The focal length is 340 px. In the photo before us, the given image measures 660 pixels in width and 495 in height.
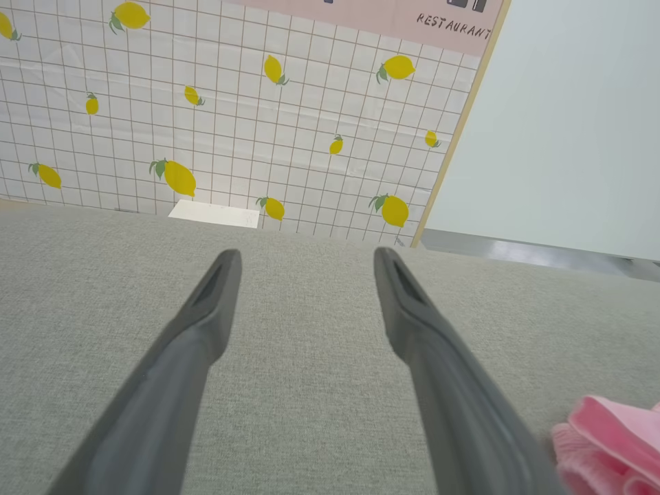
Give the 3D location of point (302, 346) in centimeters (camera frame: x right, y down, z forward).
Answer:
(-2.0, 7.2, 25.0)

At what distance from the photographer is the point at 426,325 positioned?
80 millimetres

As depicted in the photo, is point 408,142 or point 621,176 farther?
point 621,176

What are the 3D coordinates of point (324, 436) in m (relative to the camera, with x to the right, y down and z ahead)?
(-0.004, 0.109, 0.198)

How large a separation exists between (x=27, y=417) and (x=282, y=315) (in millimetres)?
171

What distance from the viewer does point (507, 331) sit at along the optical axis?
323 mm

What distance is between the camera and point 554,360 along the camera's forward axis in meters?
0.303

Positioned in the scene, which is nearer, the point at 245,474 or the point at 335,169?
the point at 245,474

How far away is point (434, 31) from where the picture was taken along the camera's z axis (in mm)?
731

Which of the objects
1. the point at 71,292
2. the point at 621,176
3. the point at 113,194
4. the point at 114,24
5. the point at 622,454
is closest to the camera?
the point at 622,454

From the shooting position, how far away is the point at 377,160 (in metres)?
0.869

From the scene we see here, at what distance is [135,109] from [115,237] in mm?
563

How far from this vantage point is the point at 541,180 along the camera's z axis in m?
1.133

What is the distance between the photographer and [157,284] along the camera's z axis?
0.888 ft

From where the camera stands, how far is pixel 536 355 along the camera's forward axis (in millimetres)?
303

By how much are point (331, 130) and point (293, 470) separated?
2.470ft

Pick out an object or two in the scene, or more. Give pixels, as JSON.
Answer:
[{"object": "garment", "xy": [645, 440]}]

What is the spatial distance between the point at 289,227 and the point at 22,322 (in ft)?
2.393
